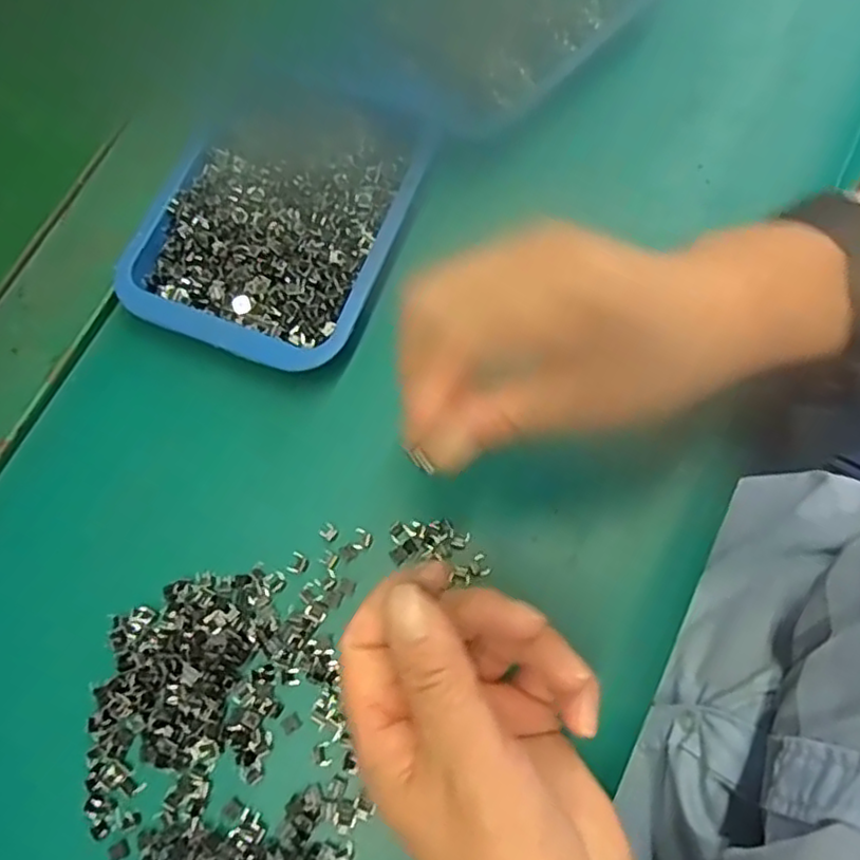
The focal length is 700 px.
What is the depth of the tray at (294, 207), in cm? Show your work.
Endpoints: (341, 92), (226, 352)
Real span ≈ 13.9 cm
Span in the image = √((341 − 226)² + (352 − 92)²) = 284 px
Distance = focal length × real span ÷ span in the image = 700 × 13.9 ÷ 284 = 34.3 cm
